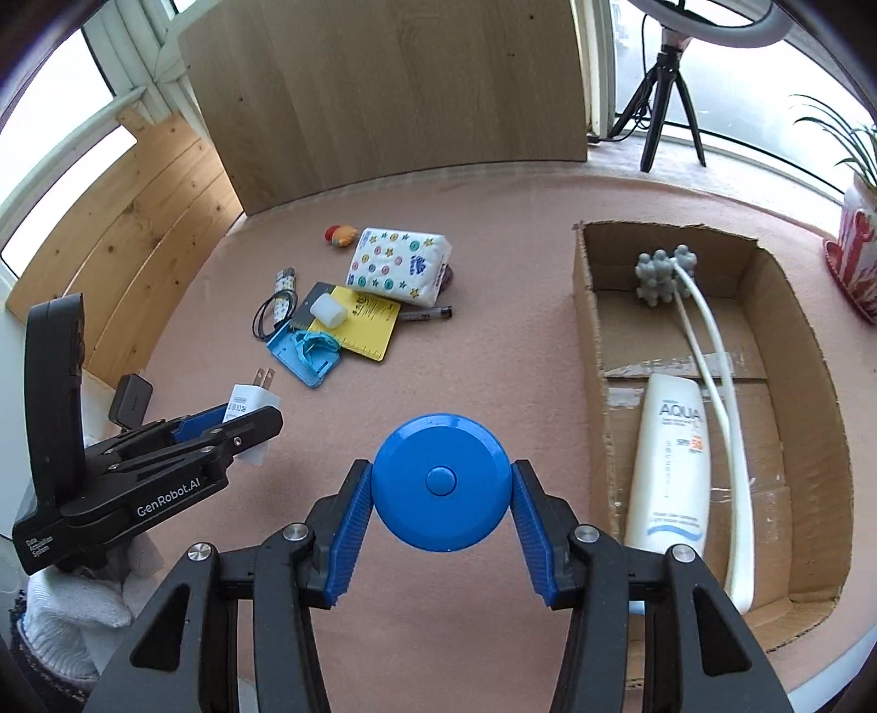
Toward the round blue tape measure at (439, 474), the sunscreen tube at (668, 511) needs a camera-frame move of 11.0 cm to the left, 3.2 cm up and 1.8 cm back.
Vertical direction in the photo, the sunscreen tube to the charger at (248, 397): up.
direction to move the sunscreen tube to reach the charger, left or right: left
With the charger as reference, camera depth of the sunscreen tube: closer.
